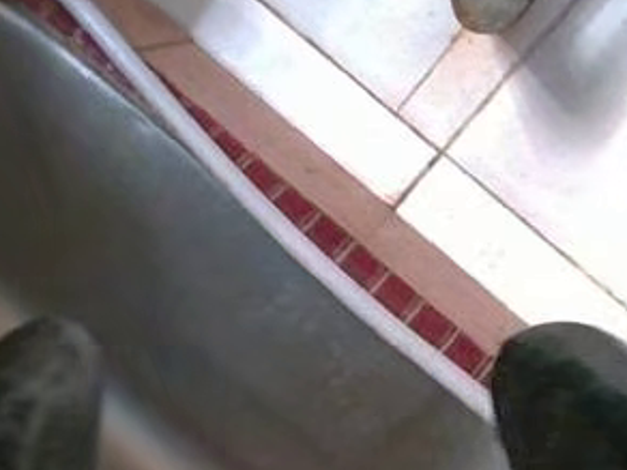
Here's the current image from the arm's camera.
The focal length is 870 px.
Camera distance of the point at (x=363, y=172)? Answer in mm. Roughly is fine.
437
Find the distance between the point at (x=507, y=99) and the camera. Answer in mm. Roughly is fine.
411
Can you tell how far the point at (x=593, y=31) is from the camera? Answer in mm. Roughly is fine.
394
I'd like the distance from the camera to the point at (x=471, y=335). Answer in mm. Roughly is fine.
379
Please tell me the depth of the point at (x=168, y=338) as seen from the camera. Answer in mm. Roughly is fine.
381
